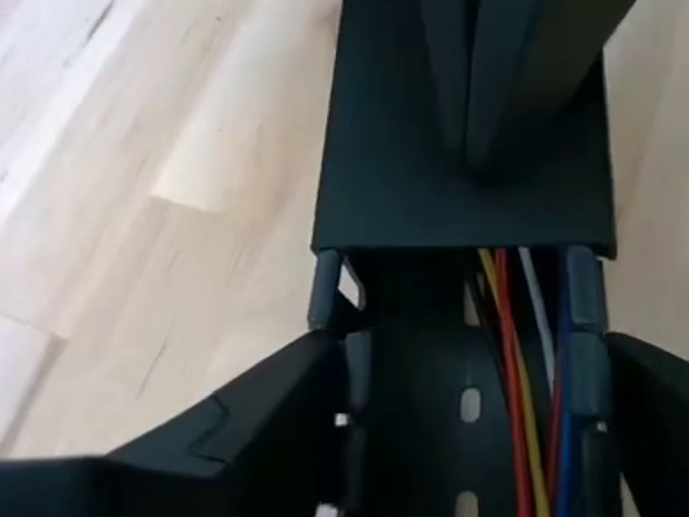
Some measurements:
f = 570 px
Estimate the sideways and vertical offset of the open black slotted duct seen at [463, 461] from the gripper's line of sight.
Left 0.003 meters, then down 0.019 meters

